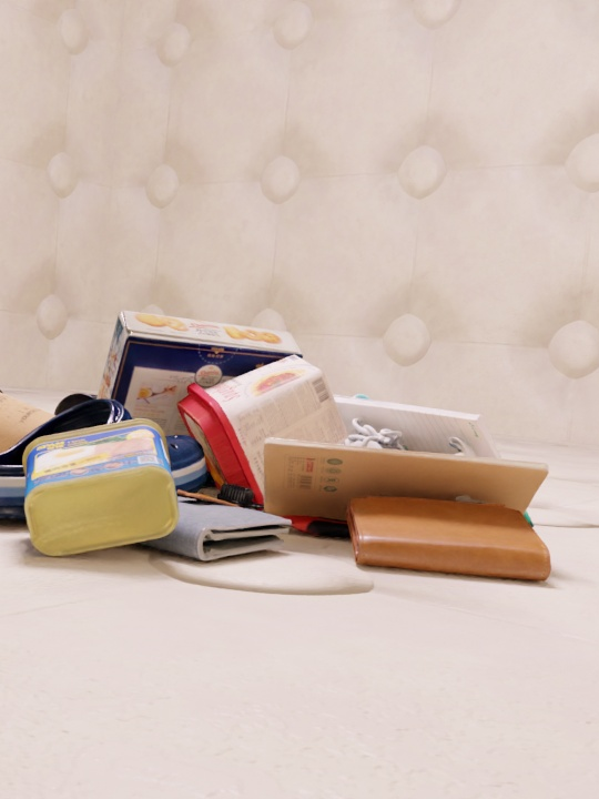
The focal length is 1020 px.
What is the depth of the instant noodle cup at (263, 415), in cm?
94.7
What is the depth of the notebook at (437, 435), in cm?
100.4
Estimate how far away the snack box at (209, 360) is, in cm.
102.0
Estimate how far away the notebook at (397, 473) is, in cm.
81.1
